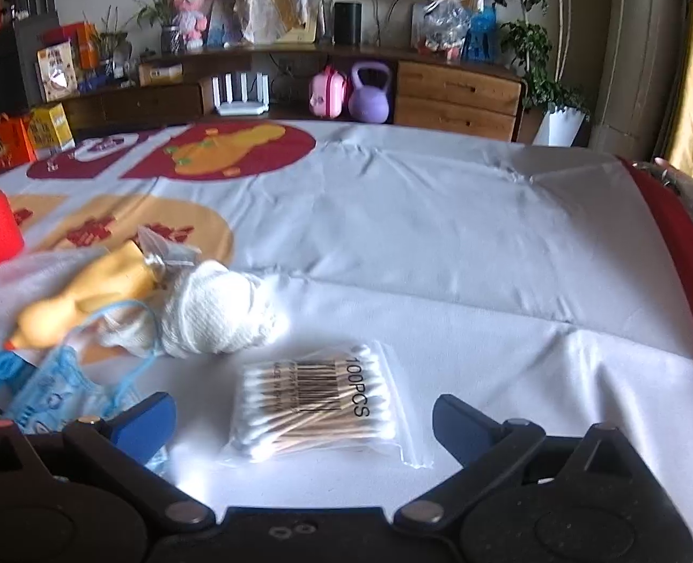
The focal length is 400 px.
- Tell me how far it is between the spot at pixel (147, 484) and the purple kettlebell at (369, 94).
- approx. 1.651m
- Please report the distance between the lens and the low wooden cabinet at (455, 94).
- approx. 1.417m
- depth from camera for the purple kettlebell at (369, 94)
- approx. 1.498m
- Camera distance of the spot at pixel (147, 484)?
- approx. 0.057m
- Measure how much further back the white tablecloth at (449, 239) is relative to the spot at pixel (6, 306).
- approx. 0.129m
